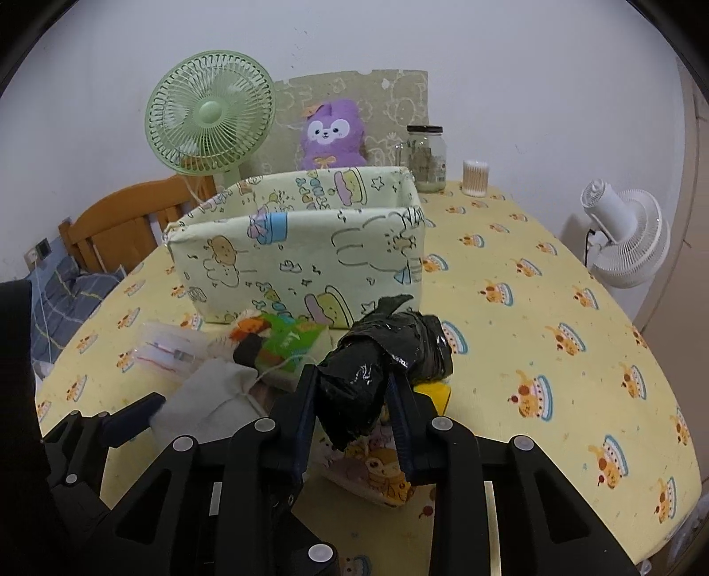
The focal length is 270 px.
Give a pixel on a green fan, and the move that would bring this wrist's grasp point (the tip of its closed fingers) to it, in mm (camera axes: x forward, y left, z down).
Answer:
(211, 115), offset (158, 206, -309)

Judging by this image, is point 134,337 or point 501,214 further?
point 501,214

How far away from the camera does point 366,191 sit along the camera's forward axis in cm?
27.9

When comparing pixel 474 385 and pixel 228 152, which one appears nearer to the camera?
pixel 474 385

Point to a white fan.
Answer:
(629, 239)

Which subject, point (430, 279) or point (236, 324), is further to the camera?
point (430, 279)

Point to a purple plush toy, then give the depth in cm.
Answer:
[330,133], 46.9 cm

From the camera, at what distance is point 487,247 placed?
30.9cm

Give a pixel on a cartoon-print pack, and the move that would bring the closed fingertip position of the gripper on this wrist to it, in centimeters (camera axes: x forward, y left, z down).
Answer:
[377, 470], offset (-2.1, -1.0, 4.0)

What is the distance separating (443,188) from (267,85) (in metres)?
0.392

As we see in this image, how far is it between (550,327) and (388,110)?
554 millimetres

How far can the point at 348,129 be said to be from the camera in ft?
1.539

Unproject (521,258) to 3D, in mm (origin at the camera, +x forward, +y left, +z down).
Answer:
(286, -207, -56)

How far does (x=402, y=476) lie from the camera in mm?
105

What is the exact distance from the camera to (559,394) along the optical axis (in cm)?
14.4

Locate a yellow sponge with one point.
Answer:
(437,395)

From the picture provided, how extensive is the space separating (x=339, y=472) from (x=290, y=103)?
68.0cm

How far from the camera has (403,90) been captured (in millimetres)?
463

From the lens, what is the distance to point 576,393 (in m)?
0.140

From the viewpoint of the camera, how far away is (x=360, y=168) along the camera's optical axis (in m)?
0.269

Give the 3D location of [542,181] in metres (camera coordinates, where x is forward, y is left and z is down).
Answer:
(0.541, -0.502, -0.322)

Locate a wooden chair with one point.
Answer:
(124, 231)

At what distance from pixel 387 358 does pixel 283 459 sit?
59mm
